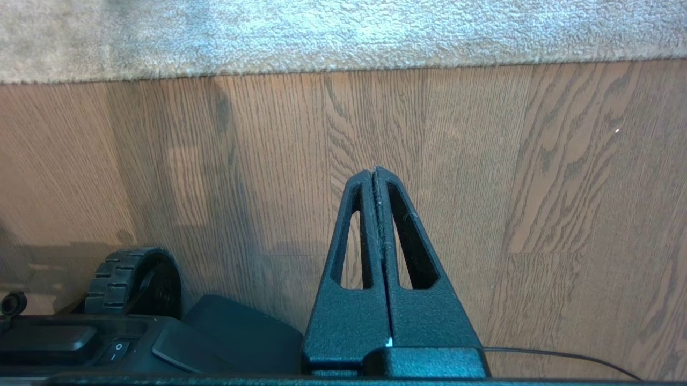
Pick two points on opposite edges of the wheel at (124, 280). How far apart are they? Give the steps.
Physical span ≈ 12.0 cm
Opposite edges: (92, 279), (180, 283)
Apparent span = √((180 − 92)² + (283 − 279)²) = 88 px
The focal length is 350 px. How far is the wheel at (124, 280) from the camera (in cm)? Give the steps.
Depth = focal length × physical span / apparent span = 350 × 12.0 / 88 = 47.7 cm
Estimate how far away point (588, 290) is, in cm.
54.2
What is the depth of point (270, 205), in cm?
50.5
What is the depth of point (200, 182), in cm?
49.6
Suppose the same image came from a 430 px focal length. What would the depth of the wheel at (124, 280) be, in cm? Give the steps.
Depth = focal length × physical span / apparent span = 430 × 12.0 / 88 = 58.6 cm
